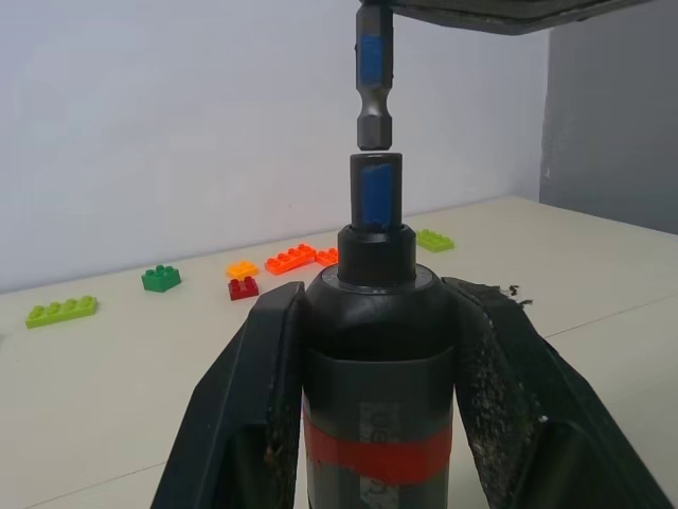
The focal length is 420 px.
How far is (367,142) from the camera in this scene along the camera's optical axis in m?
0.086

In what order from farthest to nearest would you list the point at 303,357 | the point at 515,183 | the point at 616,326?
the point at 515,183 > the point at 616,326 > the point at 303,357

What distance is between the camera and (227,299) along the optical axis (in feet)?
1.508

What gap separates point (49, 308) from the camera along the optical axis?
451 millimetres

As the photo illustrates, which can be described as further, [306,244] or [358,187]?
[306,244]

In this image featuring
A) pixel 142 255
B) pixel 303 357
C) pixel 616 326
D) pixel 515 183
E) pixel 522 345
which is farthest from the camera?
pixel 515 183

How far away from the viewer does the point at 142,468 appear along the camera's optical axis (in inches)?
9.65

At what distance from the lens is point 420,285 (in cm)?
8.5

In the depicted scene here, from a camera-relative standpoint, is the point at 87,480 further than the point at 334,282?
Yes

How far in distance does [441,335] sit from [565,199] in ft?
2.678

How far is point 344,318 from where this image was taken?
0.268ft

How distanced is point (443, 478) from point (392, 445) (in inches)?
0.75

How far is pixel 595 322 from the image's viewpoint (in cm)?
35.9

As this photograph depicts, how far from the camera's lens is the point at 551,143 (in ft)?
2.555

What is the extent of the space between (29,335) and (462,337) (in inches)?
18.97

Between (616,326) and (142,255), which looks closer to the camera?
(616,326)

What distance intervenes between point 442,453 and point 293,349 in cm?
4.1

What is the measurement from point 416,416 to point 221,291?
1.397 ft

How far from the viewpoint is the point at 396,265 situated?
85 millimetres

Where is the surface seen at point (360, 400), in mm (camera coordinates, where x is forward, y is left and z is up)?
(82, -5, -28)

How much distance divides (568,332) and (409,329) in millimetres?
327

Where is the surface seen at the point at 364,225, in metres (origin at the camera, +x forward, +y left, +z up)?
(0.086, -0.006, 0.007)

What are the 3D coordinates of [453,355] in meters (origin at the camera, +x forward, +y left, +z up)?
(0.085, -0.024, -0.020)
